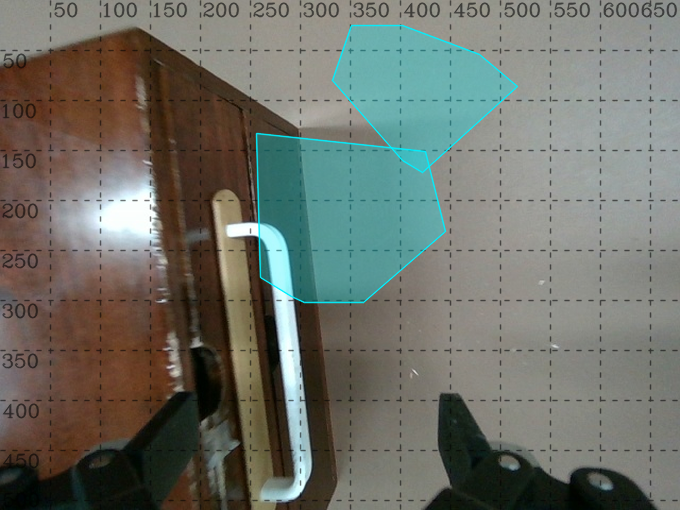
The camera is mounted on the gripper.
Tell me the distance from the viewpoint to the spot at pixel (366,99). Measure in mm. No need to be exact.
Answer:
Close to 368 mm.
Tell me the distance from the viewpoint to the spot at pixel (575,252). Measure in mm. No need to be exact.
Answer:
The depth is 336 mm.
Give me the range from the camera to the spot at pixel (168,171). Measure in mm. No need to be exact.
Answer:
Somewhere near 196 mm.
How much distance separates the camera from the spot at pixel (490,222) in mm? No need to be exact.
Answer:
Close to 350 mm.
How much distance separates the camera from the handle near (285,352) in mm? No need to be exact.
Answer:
239 mm from the camera.
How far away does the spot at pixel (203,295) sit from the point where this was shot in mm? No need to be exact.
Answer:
214 mm.
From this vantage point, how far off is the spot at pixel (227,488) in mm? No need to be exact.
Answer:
Around 215 mm.
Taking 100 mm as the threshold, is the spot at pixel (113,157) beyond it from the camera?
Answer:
yes
